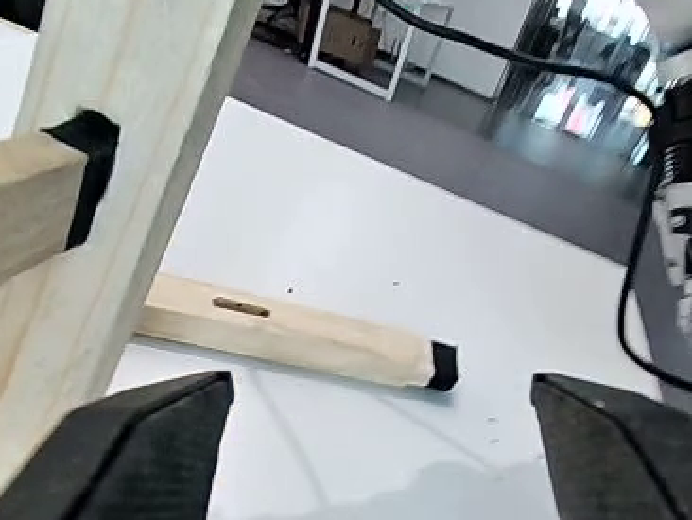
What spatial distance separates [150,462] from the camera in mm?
70

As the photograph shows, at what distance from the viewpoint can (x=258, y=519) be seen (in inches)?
8.68

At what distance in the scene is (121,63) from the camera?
145 millimetres

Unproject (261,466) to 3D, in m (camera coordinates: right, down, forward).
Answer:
(-0.037, 0.091, 0.245)

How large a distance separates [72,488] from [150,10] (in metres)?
0.12

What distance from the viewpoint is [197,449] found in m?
0.09

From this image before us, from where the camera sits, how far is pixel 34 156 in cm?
12.9

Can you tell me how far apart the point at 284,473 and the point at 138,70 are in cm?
17.2

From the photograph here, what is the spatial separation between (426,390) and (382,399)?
0.03 metres

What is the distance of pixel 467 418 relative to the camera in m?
0.32

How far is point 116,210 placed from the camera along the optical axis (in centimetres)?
15.4

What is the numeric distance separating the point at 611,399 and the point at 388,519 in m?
0.19

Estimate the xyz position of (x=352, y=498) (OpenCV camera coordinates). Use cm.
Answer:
(0.3, 10.7, 24.4)

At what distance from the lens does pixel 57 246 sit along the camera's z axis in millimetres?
143

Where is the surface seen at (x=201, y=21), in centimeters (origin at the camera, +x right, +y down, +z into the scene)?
(-3.2, -5.3, 14.2)

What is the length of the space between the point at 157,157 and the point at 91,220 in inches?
0.93

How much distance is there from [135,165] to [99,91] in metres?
0.02

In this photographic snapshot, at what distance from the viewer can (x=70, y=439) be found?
0.07 meters
